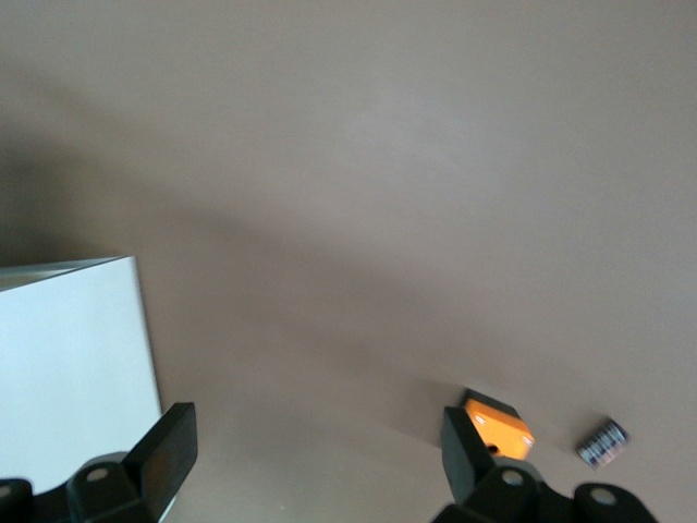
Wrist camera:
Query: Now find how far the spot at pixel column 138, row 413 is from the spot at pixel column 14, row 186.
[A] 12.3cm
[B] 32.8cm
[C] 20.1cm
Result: B
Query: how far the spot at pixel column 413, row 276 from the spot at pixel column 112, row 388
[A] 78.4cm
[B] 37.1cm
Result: B
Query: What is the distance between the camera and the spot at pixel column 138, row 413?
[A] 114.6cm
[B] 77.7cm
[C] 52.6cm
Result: C
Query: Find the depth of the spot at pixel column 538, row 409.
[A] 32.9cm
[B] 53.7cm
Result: B
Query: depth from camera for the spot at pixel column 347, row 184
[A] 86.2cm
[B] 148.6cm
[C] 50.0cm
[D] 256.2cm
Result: C
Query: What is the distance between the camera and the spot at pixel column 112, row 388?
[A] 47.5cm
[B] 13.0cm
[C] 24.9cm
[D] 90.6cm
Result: A
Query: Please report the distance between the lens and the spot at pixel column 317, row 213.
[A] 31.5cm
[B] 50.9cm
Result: B
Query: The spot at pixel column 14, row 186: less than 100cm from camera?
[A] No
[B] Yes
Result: B
